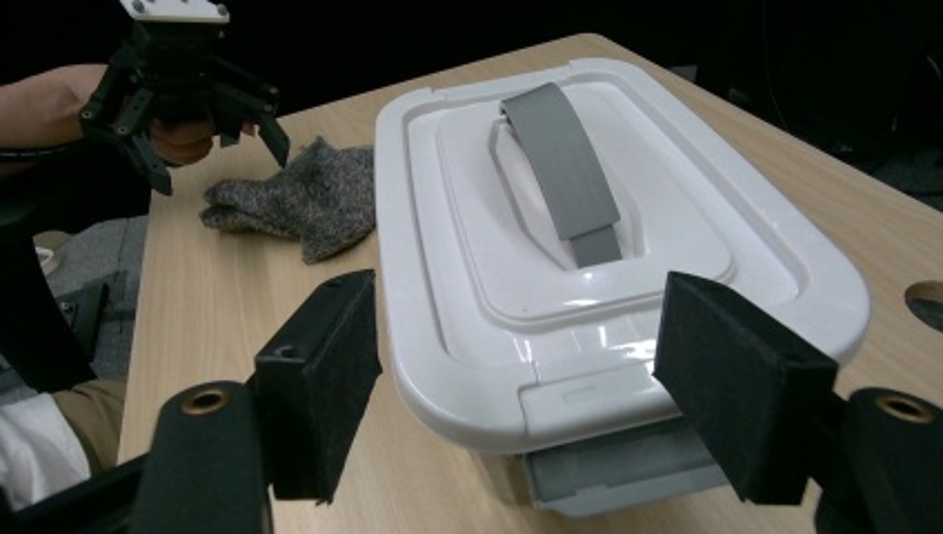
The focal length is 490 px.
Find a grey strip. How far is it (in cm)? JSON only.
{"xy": [539, 110], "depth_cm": 20.1}
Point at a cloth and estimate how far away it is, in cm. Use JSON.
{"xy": [312, 205], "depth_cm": 40.0}
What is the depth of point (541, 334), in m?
0.17
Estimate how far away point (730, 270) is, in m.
0.18
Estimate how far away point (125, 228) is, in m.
1.65
